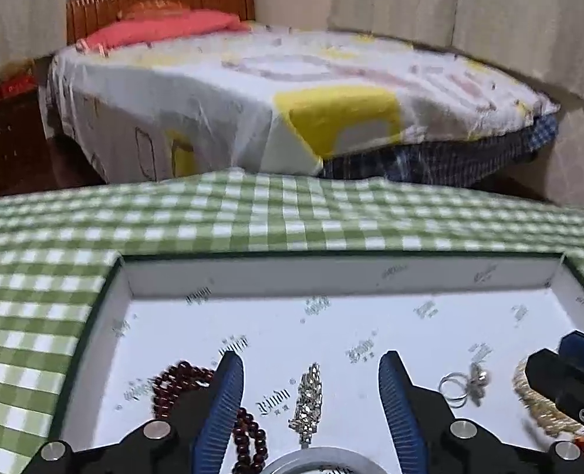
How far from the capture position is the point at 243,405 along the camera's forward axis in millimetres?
168

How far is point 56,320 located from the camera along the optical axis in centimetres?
20.8

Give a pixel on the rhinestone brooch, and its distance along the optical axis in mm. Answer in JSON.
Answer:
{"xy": [306, 403], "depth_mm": 169}

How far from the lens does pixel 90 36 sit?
5.609 feet

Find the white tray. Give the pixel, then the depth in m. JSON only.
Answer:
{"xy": [124, 303], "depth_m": 0.213}

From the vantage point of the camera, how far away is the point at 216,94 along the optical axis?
46.4 centimetres

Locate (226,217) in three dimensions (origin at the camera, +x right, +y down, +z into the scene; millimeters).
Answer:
(-57, -18, 317)

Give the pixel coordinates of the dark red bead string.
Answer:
(243, 450)

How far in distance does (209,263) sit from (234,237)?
0.064 metres

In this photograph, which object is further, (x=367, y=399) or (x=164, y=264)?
(x=164, y=264)

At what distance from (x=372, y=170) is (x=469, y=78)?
2.526 ft

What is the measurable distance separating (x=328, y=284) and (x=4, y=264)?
0.284 m

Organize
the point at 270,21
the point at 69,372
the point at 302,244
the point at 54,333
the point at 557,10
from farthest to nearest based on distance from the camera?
the point at 270,21 > the point at 557,10 > the point at 302,244 > the point at 54,333 > the point at 69,372

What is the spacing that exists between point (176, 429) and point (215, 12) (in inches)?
91.76

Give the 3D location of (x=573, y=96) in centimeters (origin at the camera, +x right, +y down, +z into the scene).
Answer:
(117.9, -64.2, 111.1)

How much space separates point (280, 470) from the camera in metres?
0.135

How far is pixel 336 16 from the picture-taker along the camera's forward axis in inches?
71.59

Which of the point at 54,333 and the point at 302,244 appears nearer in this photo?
the point at 54,333

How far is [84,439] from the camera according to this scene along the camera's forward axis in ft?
0.439

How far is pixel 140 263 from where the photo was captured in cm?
21.4
